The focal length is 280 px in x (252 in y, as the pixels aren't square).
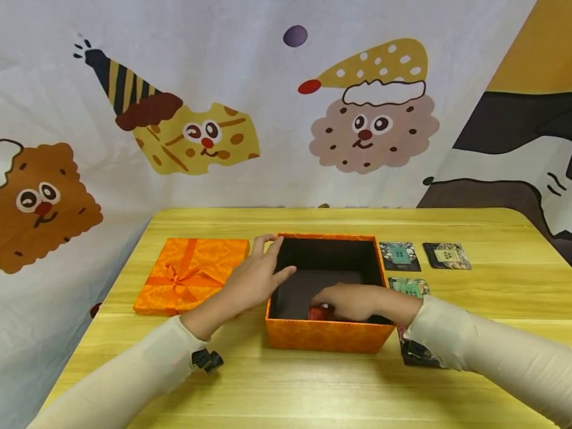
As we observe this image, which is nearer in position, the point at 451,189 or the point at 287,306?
the point at 287,306

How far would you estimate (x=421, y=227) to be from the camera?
2.406 ft

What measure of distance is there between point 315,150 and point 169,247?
0.409 metres

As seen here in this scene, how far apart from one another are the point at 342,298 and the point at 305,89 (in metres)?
0.407

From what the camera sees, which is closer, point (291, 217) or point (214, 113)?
point (214, 113)

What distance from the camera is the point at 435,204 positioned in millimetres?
775

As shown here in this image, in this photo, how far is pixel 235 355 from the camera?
48.5cm

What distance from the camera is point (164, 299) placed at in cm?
53.3

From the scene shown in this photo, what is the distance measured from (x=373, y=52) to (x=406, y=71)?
75 mm

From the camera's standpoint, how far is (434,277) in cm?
60.8

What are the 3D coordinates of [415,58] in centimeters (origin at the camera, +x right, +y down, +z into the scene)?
(22.1, -29.5, 47.4)

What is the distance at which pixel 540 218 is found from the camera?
27.85 inches

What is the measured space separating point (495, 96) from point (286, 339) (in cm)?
62.1

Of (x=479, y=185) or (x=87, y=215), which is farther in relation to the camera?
(x=479, y=185)

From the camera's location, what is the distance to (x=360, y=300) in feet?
1.279

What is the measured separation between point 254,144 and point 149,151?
0.237 metres

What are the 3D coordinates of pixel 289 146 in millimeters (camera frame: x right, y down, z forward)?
(8, -165, 609)

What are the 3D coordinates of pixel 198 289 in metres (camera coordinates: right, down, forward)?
(-0.172, 0.163, 0.550)

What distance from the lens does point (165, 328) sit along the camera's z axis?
362 millimetres

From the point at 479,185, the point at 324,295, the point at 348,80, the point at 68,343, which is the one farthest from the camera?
the point at 479,185

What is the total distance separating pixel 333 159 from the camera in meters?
0.651

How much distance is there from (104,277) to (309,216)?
1.673 ft

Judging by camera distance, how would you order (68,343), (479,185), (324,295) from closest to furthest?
(324,295)
(68,343)
(479,185)
